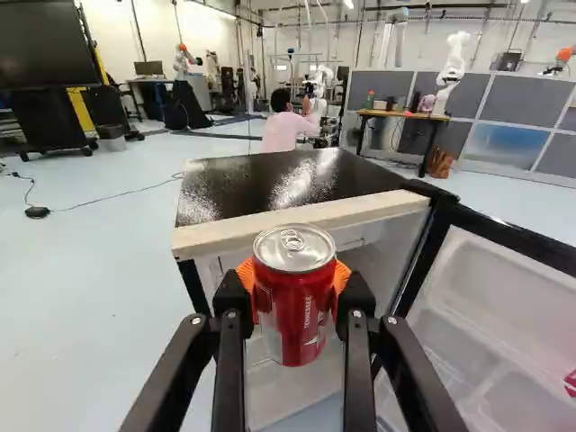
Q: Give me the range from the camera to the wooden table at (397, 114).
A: Around 2650 millimetres.
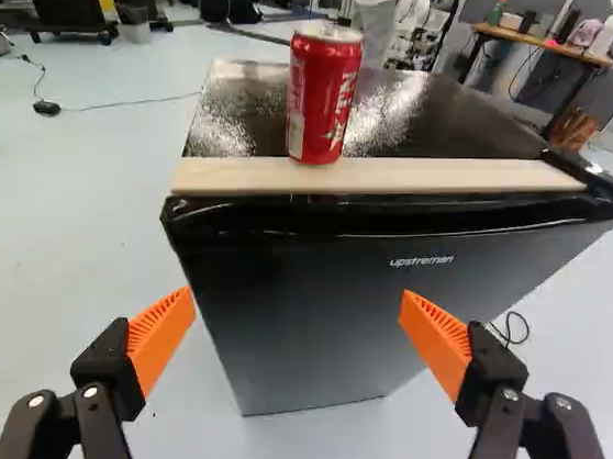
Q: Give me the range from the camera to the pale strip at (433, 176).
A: Around 274 millimetres.
